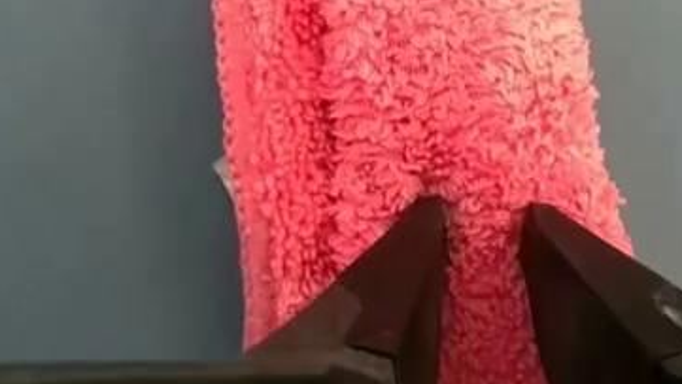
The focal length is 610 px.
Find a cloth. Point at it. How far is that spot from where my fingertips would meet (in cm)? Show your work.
Where the fingertips would meet: at (481, 238), depth ≈ 11.0 cm
Cloth: at (480, 280), depth ≈ 10.5 cm
Forward = object depth - fingertip depth = 10.5 - 11.0 = -0.5 cm
Right of the fingertips ≈ -0.1 cm
Down from the fingertips ≈ 0.7 cm
Straight-line distance = √(forward² + right² + down²) = √((-0.5)² + (-0.1)² + 0.7²) = 0.9 cm
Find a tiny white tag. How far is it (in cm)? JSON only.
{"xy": [220, 173], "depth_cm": 11.6}
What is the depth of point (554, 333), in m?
0.086
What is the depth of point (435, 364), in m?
0.087
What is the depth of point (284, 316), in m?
0.102
